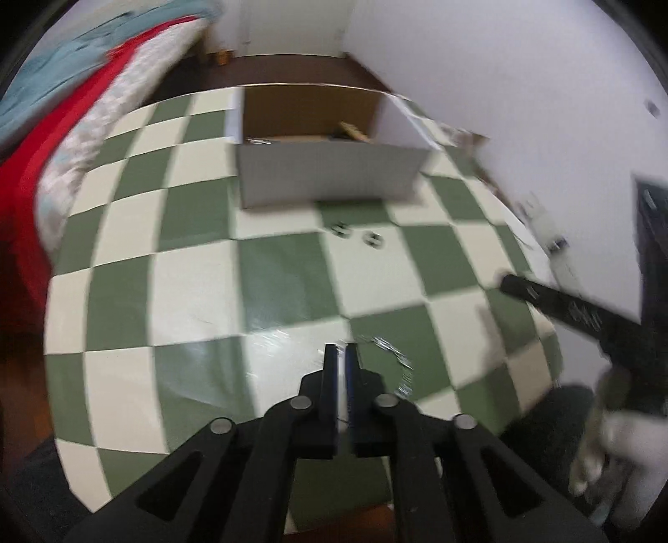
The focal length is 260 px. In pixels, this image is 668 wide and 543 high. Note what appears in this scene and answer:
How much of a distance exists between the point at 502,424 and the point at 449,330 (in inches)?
4.44

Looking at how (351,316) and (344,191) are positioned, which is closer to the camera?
(351,316)

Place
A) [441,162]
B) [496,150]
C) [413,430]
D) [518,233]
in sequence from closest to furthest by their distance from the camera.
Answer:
[413,430]
[441,162]
[518,233]
[496,150]

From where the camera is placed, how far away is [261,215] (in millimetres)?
215

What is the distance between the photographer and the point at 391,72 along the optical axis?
1.19 metres

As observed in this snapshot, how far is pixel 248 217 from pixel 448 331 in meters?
0.20

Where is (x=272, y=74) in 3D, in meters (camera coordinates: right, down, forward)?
(-0.421, -1.392, 1.249)

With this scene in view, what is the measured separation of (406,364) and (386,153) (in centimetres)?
17.4

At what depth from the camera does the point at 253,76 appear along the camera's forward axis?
120.5 cm

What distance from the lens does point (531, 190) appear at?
661 millimetres

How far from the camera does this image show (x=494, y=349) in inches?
8.19

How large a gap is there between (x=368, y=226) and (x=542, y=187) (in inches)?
32.10

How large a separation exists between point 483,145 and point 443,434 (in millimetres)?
1114

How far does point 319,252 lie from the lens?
0.693ft

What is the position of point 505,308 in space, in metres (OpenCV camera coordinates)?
(0.183, 0.027, 0.232)

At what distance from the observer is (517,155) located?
0.67 m

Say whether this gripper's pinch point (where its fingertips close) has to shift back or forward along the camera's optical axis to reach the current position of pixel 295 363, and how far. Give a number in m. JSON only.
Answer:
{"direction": "forward", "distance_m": 0.040}

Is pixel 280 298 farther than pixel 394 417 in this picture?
Yes

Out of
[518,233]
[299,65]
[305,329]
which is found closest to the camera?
[305,329]

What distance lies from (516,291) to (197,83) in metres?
1.90

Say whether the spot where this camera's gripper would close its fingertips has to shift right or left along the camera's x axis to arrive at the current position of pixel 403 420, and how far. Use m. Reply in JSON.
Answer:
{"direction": "right", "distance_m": 0.020}

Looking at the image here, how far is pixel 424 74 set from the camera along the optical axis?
955 mm

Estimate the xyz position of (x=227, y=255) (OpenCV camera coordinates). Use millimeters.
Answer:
(-87, -22, 193)

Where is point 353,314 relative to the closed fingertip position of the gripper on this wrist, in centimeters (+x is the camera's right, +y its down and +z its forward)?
(1.4, -1.1, 6.4)

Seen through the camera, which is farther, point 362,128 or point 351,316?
point 362,128

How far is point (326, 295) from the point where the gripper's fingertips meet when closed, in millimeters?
71

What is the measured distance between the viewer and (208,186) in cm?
21.8
